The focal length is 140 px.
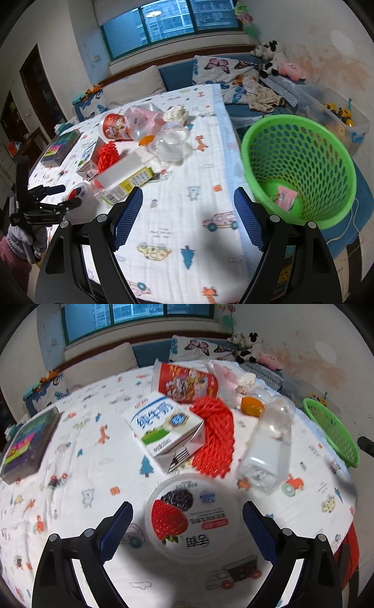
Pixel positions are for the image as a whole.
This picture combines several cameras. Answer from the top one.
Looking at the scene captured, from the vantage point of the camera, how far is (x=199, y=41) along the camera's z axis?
4.913 feet

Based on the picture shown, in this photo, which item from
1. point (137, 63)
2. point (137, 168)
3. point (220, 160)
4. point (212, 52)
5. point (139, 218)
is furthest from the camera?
point (137, 63)

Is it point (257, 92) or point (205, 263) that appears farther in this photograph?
point (257, 92)

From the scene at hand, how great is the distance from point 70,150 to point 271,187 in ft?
2.571

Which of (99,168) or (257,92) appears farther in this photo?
(257,92)

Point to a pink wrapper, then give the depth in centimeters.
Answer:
(286, 198), 35.2 centimeters

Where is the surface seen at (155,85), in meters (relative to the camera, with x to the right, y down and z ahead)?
(-0.282, -0.579, 1.156)

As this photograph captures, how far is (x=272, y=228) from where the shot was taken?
0.202ft

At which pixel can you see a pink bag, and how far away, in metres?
[142, 119], 0.337 metres

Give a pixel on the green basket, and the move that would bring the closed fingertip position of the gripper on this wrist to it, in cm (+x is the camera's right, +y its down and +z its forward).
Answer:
[301,168], offset (33.0, 1.5, 19.2)

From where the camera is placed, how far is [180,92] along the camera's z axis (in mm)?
573

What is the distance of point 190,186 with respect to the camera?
8.92 inches

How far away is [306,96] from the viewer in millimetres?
504

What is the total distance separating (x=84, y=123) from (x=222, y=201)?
827mm

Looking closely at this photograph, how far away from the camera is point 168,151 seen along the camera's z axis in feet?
0.858

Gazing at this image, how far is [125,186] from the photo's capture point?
223mm

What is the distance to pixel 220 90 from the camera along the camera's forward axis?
1.669 ft

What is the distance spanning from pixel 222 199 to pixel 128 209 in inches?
5.79

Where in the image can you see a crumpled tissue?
[175,113]

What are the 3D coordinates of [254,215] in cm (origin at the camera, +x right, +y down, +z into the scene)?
(4.0, 3.9, 7.5)

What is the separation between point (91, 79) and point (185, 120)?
5.627ft
